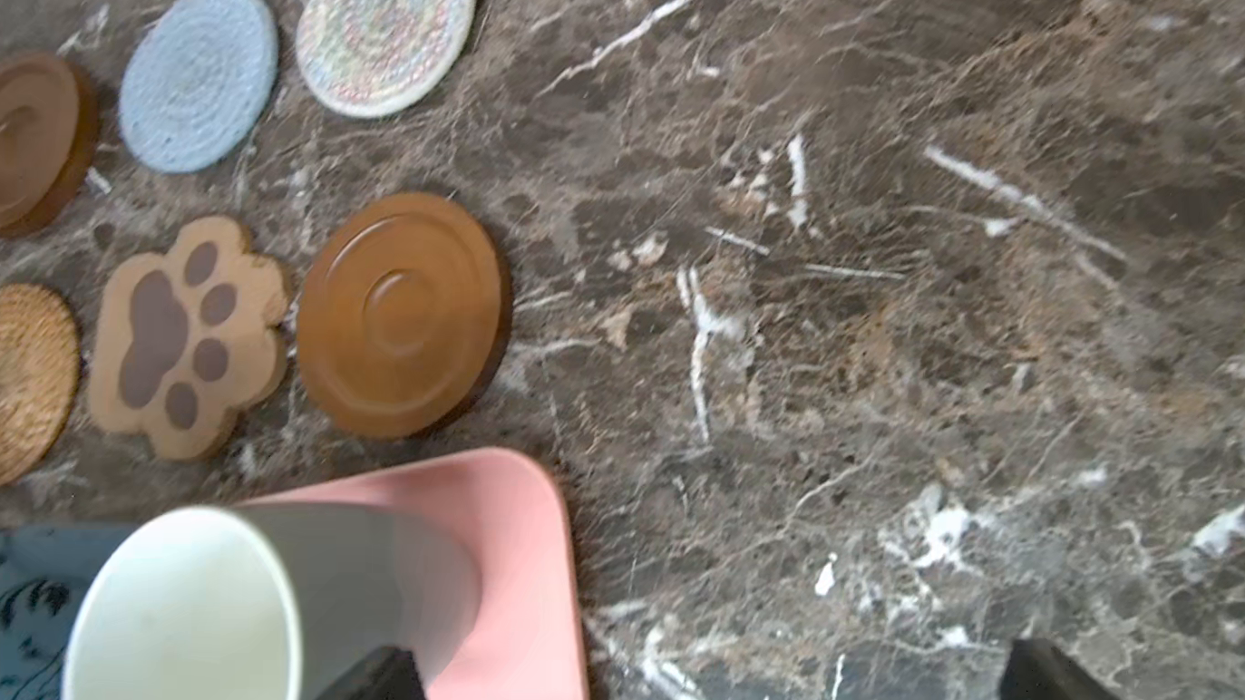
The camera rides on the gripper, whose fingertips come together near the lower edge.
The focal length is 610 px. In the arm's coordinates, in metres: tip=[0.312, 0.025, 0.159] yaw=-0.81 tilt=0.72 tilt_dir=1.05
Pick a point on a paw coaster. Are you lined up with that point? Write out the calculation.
Paw coaster: at (190, 354)
Spot straight below the gripper: (797, 554)
Gap right in the picture ≈ -0.304 m
Gap up in the picture ≈ 0.085 m
Picture right, in the arm's axes = (cos(yaw), sin(yaw)) = (cos(-0.81), sin(-0.81)) = (0.689, -0.724)
Picture up, in the arm's axes = (-sin(yaw), cos(yaw)) = (0.724, 0.689)
Move = gap right × picture right + gap up × picture up = -0.304 × (0.689, -0.724) + 0.085 × (0.724, 0.689) = (-0.148, 0.279) m
New position = tip + move = (0.312, 0.025) + (-0.148, 0.279) = (0.164, 0.304) m
Distance to move = √((-0.148)² + 0.279²) = 0.316 m
Lined up (within 0.02 m)? 0.316 ≥ 0.02, so no
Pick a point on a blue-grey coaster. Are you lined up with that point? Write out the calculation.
Blue-grey coaster: at (202, 71)
Spot straight below the gripper: (797, 554)
Gap right in the picture ≈ -0.326 m
Gap up in the picture ≈ 0.237 m
Picture right, in the arm's axes = (cos(yaw), sin(yaw)) = (cos(-0.81), sin(-0.81)) = (0.689, -0.724)
Picture up, in the arm's axes = (-sin(yaw), cos(yaw)) = (0.724, 0.689)
Move = gap right × picture right + gap up × picture up = -0.326 × (0.689, -0.724) + 0.237 × (0.724, 0.689) = (-0.053, 0.399) m
New position = tip + move = (0.312, 0.025) + (-0.053, 0.399) = (0.259, 0.424) m
Distance to move = √((-0.053)² + 0.399²) = 0.403 m
Lined up (within 0.02 m)? 0.403 ≥ 0.02, so no
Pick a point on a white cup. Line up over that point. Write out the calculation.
White cup: at (238, 603)
Spot straight below the gripper: (797, 554)
Gap right in the picture ≈ -0.183 m
Gap up in the picture ≈ -0.011 m
Picture right, in the arm's axes = (cos(yaw), sin(yaw)) = (cos(-0.81), sin(-0.81)) = (0.689, -0.724)
Picture up, in the arm's axes = (-sin(yaw), cos(yaw)) = (0.724, 0.689)
Move = gap right × picture right + gap up × picture up = -0.183 × (0.689, -0.724) + (-0.011) × (0.724, 0.689) = (-0.134, 0.125) m
New position = tip + move = (0.312, 0.025) + (-0.134, 0.125) = (0.178, 0.150) m
Distance to move = √((-0.134)² + 0.125²) = 0.183 m
Lined up already (within 0.02 m)? 0.183 ≥ 0.02, so no
